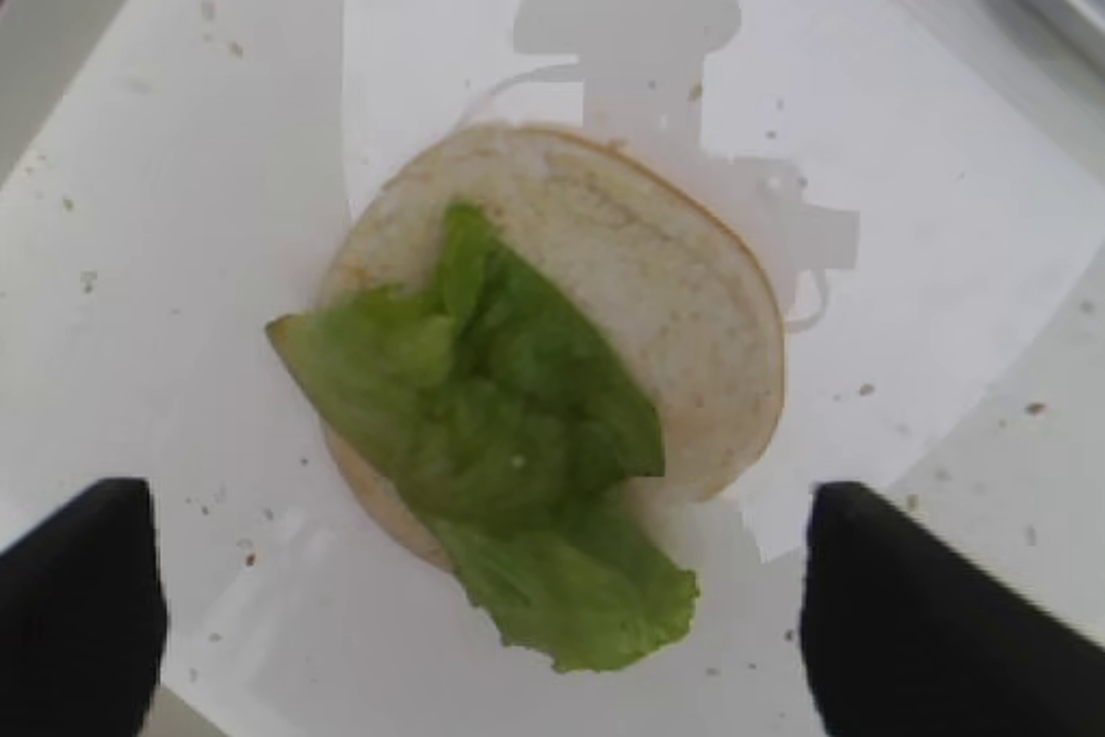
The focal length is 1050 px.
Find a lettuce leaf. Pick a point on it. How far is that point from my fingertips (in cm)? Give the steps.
Where the fingertips would meet: at (483, 563), depth ≈ 11.9 cm
Lettuce leaf: at (475, 389), depth ≈ 18.6 cm
Ahead = object depth - fingertip depth = 18.6 - 11.9 = 6.7 cm
Right of the fingertips ≈ -0.1 cm
Down from the fingertips ≈ -1.2 cm
Total distance = √(ahead² + right² + down²) = √(6.7² + (-0.1)² + (-1.2)²) = 6.8 cm
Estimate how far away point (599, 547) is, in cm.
20.0
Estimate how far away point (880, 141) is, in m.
0.195
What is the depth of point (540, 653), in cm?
22.9
